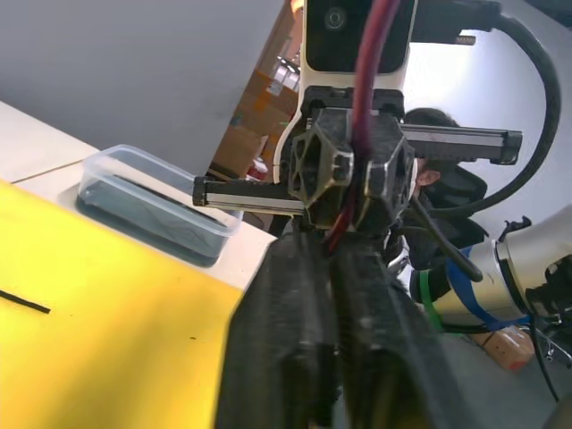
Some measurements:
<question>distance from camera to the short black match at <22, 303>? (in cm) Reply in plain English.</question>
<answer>The depth of the short black match at <22, 303> is 24.8 cm.</answer>
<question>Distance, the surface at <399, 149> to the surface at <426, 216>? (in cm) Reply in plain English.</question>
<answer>distance from the surface at <399, 149> to the surface at <426, 216> is roughly 14.2 cm</answer>
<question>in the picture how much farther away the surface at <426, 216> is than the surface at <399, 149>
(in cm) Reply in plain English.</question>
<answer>The surface at <426, 216> sits deeper in the scene than the surface at <399, 149>, by 12.8 cm.</answer>
